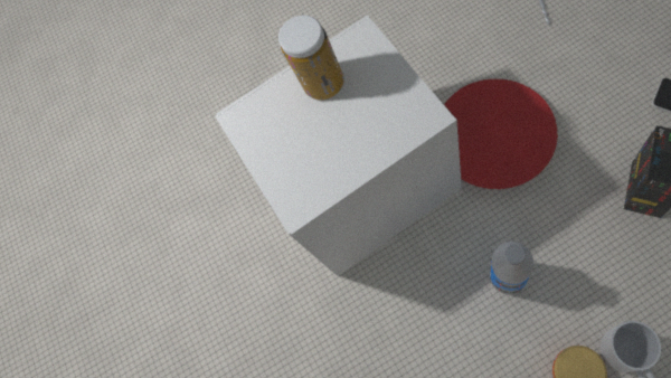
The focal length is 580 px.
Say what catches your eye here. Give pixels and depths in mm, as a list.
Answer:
- mug [632, 350]: 971 mm
- jar [311, 57]: 795 mm
- box [661, 171]: 893 mm

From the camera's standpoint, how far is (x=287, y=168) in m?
0.882

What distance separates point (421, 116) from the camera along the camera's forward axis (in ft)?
2.826

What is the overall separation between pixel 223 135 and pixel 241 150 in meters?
0.401

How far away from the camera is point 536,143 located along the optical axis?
112.1 cm

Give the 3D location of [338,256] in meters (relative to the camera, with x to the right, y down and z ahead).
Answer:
(0.006, 0.119, 1.042)

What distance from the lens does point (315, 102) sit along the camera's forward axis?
90.9cm

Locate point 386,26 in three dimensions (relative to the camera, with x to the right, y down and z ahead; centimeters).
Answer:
(11.4, -36.8, 129.6)

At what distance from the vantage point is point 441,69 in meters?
1.230

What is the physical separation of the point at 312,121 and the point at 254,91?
115 millimetres

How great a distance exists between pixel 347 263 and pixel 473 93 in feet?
1.423

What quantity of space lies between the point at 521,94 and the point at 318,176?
1.727 ft

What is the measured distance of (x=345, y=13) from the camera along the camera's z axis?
1331mm

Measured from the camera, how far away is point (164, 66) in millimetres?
1390

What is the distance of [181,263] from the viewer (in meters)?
1.216
